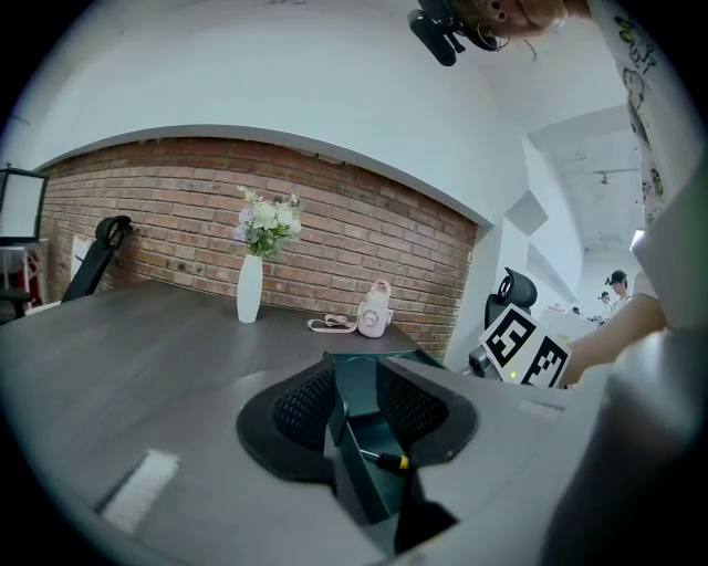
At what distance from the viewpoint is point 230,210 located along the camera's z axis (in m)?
0.566

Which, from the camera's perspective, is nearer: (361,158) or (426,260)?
(361,158)

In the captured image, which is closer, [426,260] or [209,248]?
[209,248]

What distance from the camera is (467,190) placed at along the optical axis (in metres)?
0.698

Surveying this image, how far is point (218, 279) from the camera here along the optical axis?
592mm

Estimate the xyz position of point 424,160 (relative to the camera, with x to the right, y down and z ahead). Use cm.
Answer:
(30.1, -52.0, 61.2)

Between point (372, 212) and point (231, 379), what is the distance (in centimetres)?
75.6

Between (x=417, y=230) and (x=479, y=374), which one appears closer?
(x=479, y=374)

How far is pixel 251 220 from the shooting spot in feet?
1.279

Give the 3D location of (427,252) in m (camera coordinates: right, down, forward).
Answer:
(0.383, -0.142, 0.841)

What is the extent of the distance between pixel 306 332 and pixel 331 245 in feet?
1.211

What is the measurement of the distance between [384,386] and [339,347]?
0.400 m

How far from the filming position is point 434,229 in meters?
0.833

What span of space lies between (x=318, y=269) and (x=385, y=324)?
35.7 centimetres

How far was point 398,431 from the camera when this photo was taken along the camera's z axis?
0.242 ft

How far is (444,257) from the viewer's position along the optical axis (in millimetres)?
879

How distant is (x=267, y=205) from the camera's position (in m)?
0.399
